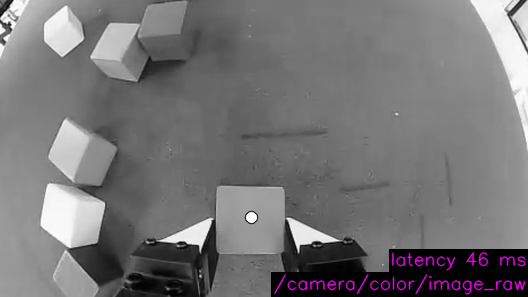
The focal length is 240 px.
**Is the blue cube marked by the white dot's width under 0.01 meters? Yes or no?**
No.

